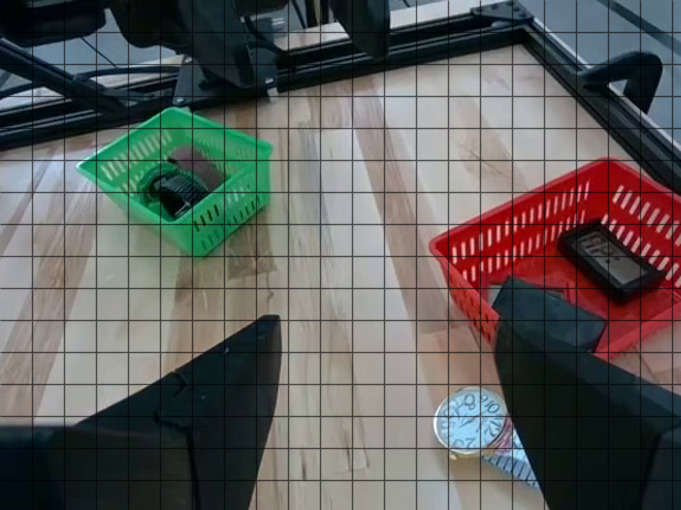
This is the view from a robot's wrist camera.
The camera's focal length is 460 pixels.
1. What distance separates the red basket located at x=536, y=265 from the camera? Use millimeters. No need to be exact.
332 mm
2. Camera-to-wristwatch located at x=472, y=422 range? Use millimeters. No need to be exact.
245 mm
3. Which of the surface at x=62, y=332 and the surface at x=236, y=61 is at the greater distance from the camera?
the surface at x=62, y=332
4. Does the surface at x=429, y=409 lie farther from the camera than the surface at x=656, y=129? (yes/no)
no
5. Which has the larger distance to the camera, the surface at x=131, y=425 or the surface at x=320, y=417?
the surface at x=320, y=417
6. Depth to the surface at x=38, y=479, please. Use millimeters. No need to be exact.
37 mm
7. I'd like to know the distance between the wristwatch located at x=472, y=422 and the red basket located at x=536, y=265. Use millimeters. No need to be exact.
140 mm
